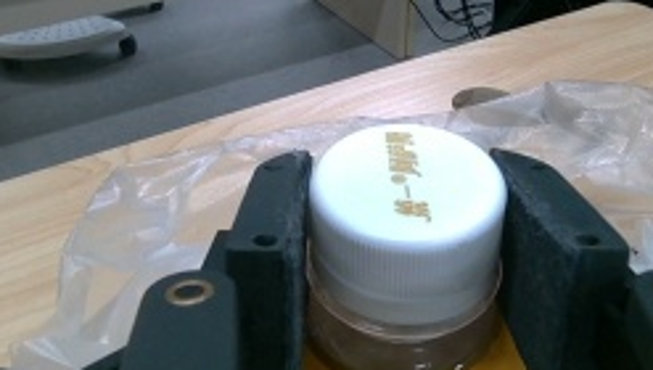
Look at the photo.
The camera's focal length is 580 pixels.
[request] how far is it point 445,323 to point 297,77
Answer in m. Leave out the unit.
[reply] 1.60
[request] How much more distant from the viewpoint is point 27,144 than point 445,323, in m? Leave out the unit.
[reply] 1.35
[request] Find the distance between point 144,122 and the camera. Answer in m. Leave out the unit.
[reply] 1.49
[request] Of point 635,218 and point 297,77, which is a longer way from the camera?
[reply] point 297,77
[request] Which one is deeper in the image, point 59,329 or point 88,128?
[reply] point 88,128
[request] How far is point 144,122 away from point 88,128, in m? Leave out the unit.
[reply] 0.14
[request] Can you estimate how far point 59,329 is from point 27,144, in m? Leave out the unit.
[reply] 1.44
